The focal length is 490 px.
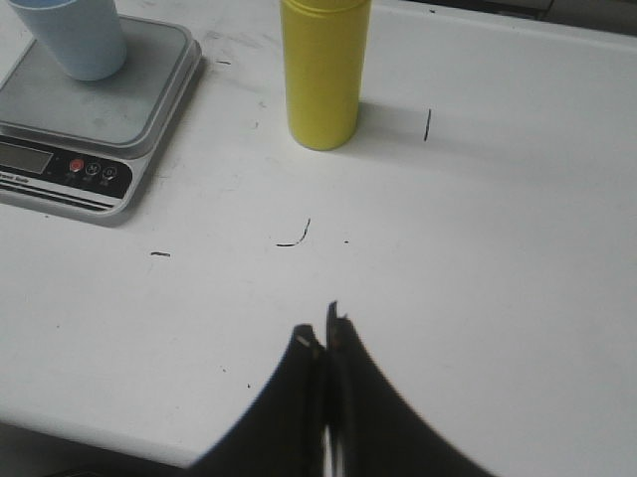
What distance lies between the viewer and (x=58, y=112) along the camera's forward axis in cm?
40.9

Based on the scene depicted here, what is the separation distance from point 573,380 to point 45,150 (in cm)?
44.3

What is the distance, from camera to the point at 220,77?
0.48m

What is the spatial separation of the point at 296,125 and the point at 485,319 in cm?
22.0

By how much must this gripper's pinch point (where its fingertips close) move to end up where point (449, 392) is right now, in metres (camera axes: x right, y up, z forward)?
(0.090, -0.083, 0.226)

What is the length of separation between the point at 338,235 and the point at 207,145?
0.15 m

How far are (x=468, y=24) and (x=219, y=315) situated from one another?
15.64 inches

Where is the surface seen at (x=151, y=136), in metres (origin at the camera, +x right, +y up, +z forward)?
(-0.135, 0.075, 0.406)

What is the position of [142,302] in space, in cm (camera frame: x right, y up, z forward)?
(-13.0, -5.7, 37.1)

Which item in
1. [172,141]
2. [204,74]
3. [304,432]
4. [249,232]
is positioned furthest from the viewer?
[204,74]

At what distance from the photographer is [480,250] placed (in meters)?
0.40

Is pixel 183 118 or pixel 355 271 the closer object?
pixel 355 271

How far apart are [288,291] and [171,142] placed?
0.18 metres

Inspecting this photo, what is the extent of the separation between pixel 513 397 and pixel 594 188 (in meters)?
0.20

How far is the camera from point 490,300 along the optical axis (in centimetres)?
37.5

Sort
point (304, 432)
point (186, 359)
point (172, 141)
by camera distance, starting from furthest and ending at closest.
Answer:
point (172, 141), point (186, 359), point (304, 432)

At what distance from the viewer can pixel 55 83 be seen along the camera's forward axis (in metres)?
0.42

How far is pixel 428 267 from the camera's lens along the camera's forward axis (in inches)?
15.29

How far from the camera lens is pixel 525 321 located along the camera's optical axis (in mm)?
367

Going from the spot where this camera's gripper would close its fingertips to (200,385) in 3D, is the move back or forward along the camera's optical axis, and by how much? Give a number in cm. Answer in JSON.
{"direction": "forward", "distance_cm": 22.7}

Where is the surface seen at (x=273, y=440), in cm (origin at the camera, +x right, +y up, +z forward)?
(-0.6, -3.0, 6.9)

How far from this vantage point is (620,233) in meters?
0.41

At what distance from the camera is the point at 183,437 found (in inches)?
12.86

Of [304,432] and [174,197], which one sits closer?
[304,432]

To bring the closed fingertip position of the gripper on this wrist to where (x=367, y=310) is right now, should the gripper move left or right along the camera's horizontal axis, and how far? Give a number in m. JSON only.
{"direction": "right", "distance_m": 0.037}

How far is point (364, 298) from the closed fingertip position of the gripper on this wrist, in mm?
263

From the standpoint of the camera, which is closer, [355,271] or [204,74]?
[355,271]
